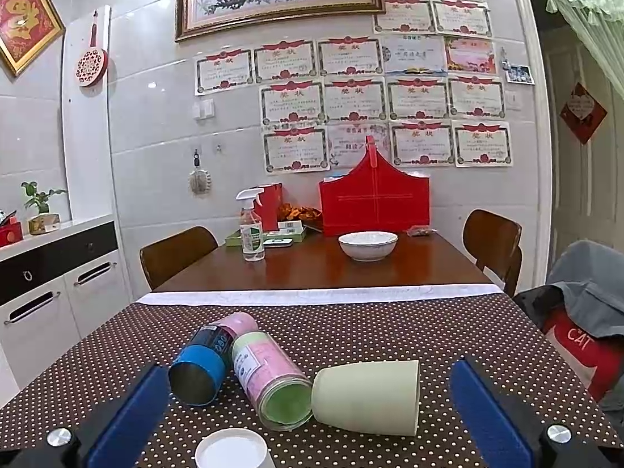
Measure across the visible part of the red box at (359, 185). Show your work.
Real size ≈ 42.1 cm
Endpoints: (319, 188), (428, 182)
Size in pixels = √((428 - 319)² + (188 - 182)²) = 109 px
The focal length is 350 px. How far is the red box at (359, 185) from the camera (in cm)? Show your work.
Depth = focal length · real size / size in pixels = 350 · 42.1 / 109 = 135.2 cm
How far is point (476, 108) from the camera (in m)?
1.307
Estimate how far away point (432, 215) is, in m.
1.469
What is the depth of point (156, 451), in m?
0.319
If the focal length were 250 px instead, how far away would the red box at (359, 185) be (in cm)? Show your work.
Depth = focal length · real size / size in pixels = 250 · 42.1 / 109 = 96.6 cm
